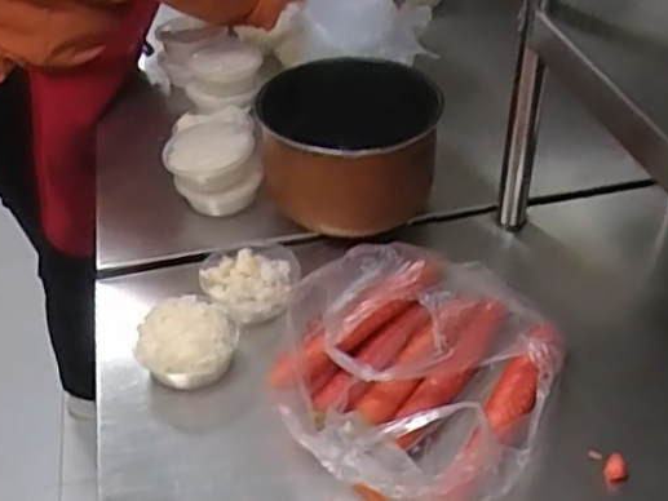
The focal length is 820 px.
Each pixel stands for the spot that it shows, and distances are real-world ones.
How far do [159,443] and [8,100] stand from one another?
665 millimetres

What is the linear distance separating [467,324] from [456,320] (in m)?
0.011

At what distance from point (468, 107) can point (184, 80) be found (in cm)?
47.5

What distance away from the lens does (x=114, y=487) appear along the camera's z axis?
2.460 ft

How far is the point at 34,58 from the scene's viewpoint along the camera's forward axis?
3.918ft

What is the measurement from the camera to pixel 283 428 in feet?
2.592

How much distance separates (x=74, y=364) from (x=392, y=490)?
1095 millimetres

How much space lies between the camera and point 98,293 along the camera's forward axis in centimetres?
98.2

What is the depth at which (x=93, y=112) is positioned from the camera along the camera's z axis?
4.111ft

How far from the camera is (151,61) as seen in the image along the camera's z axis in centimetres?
134.0

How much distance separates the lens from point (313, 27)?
1.132 meters

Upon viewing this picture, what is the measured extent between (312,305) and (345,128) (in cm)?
28.5

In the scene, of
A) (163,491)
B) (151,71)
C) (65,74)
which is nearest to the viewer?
(163,491)

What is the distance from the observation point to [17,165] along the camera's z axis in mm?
1343

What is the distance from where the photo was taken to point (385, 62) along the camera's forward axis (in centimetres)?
104.9

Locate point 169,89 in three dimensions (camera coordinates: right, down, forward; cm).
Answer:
(-25.9, -25.4, 128.8)

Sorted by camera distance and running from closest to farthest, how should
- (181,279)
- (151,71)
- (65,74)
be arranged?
(181,279) → (65,74) → (151,71)

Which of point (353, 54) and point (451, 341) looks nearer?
point (451, 341)

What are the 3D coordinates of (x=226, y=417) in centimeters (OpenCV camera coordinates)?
(-10.8, 16.8, 82.2)

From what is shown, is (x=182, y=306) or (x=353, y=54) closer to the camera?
(x=182, y=306)

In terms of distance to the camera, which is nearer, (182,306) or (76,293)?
(182,306)

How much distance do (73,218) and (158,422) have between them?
638 mm

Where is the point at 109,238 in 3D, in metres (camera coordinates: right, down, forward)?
(-0.309, -0.017, 1.122)
